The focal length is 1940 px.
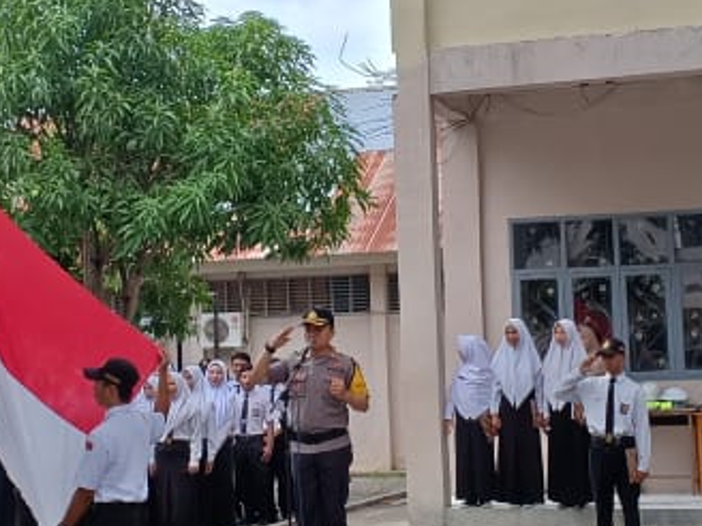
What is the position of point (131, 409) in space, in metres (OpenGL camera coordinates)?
(-0.98, -0.65, -8.65)

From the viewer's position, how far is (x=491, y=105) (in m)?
17.6

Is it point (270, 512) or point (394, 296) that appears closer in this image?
point (270, 512)

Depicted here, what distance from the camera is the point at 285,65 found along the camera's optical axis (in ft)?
56.4

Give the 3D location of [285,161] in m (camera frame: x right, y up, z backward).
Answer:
(-0.56, 0.87, -16.63)

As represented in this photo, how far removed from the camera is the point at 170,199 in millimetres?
15827

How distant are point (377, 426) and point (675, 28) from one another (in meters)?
10.5

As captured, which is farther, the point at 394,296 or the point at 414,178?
the point at 394,296

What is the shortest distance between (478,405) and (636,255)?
7.96 feet

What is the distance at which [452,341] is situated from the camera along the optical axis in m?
17.5

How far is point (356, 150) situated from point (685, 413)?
4.14 meters

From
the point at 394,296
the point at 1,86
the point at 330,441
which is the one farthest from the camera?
the point at 394,296

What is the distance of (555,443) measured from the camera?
15375 millimetres

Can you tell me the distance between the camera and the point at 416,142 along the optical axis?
15.8 metres

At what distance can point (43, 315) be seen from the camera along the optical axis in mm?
9053

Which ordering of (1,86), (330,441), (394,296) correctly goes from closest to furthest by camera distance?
(330,441), (1,86), (394,296)

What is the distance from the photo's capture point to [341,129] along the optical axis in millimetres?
17338

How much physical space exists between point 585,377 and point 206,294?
279 inches

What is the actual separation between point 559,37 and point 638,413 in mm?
4346

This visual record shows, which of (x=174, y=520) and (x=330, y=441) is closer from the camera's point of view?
(x=330, y=441)

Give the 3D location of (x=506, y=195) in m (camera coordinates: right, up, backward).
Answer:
(1.41, 0.61, -17.61)

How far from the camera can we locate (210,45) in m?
16.9

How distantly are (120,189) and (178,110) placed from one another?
33.0 inches
